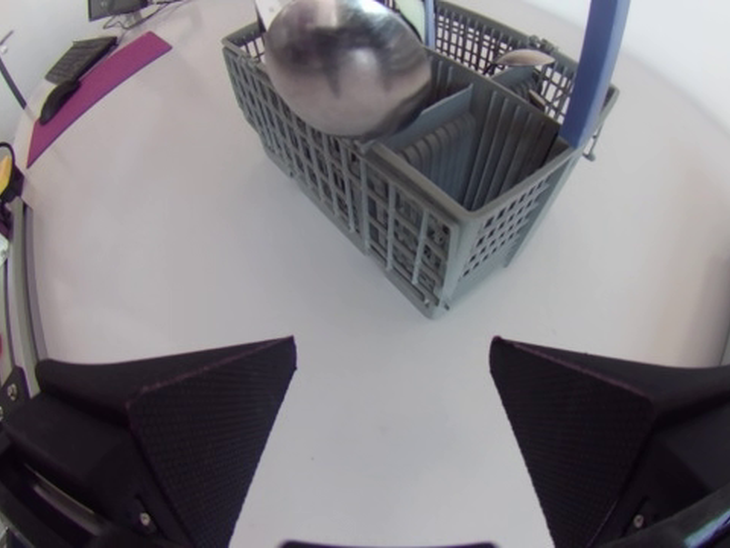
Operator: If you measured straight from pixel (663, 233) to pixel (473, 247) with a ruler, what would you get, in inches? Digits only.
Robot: 9.5
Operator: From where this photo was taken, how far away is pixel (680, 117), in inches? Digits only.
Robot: 11.9
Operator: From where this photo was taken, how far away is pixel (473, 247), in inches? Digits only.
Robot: 5.5
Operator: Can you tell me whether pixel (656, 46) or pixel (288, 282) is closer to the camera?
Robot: pixel (288, 282)
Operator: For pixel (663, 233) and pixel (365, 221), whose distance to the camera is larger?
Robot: pixel (663, 233)
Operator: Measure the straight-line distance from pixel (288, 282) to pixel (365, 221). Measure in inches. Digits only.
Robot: 3.4
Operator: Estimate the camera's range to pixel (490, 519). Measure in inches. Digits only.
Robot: 6.2
